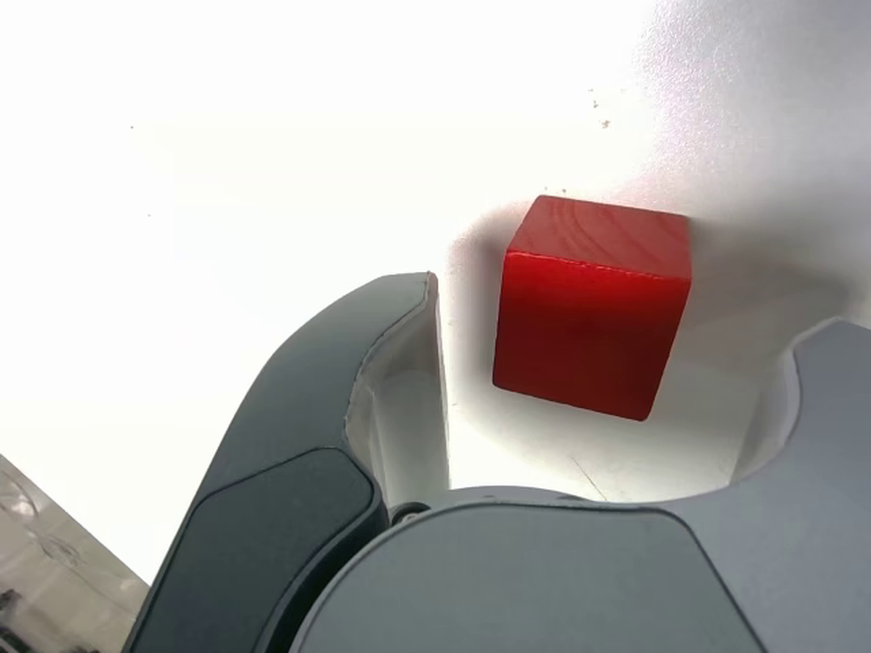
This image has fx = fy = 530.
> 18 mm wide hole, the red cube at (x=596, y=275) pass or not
nope
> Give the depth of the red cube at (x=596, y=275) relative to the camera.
4.6 in
